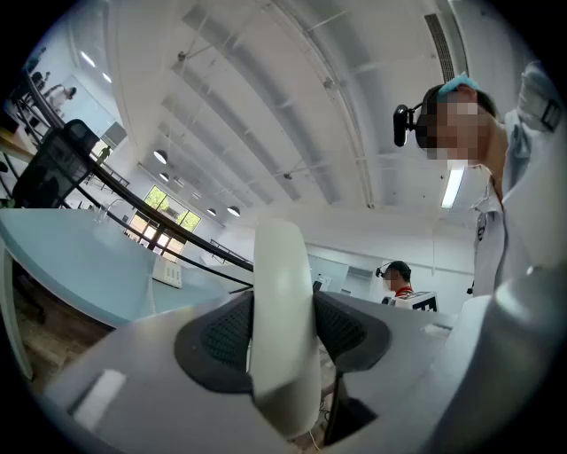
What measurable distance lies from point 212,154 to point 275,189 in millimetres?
2857

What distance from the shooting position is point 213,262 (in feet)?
22.588

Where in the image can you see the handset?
(283,320)

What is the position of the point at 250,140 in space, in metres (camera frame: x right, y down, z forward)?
(-0.955, -2.494, 3.449)

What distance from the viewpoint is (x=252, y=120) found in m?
2.829

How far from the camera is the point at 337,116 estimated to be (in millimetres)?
1908

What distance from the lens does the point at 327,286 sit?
4778 millimetres

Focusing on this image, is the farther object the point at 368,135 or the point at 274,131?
the point at 274,131

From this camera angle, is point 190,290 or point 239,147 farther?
point 239,147

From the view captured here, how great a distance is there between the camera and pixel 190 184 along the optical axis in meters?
6.073

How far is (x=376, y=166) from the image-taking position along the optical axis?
7.124ft

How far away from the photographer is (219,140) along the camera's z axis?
390.0cm

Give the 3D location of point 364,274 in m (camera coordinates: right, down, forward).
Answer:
(3.235, 1.918, 4.695)

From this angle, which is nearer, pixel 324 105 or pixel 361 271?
pixel 324 105

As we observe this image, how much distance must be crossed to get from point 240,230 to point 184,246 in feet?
13.650

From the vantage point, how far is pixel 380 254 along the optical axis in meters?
2.652

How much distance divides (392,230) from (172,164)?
9762 mm

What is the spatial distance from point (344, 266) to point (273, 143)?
481.3cm
